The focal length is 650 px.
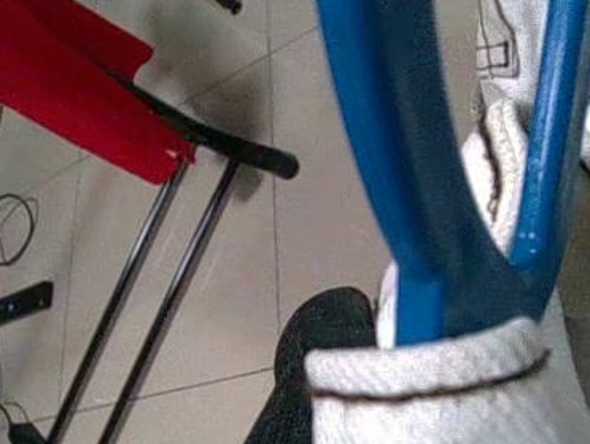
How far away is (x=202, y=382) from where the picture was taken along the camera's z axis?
3.200ft

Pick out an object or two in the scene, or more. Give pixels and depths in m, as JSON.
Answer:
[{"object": "cloth", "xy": [442, 428], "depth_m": 0.058}]

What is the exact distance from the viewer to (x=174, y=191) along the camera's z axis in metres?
1.136

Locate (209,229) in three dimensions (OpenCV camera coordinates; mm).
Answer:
(-137, 15, 1055)

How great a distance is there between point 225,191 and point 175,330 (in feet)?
0.772

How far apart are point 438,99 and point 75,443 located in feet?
3.915

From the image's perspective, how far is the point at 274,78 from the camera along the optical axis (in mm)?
1082

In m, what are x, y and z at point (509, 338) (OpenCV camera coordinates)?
(0.021, 0.011, 0.061)

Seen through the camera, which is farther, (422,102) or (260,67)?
(260,67)

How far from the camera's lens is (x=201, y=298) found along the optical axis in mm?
1030

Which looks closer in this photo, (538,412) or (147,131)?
(538,412)

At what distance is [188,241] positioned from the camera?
1084 mm

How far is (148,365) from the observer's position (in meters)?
1.056

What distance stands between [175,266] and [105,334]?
18.9 cm

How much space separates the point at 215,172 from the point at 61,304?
0.427 metres

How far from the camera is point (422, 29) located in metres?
0.055

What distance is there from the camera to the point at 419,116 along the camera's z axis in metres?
0.057
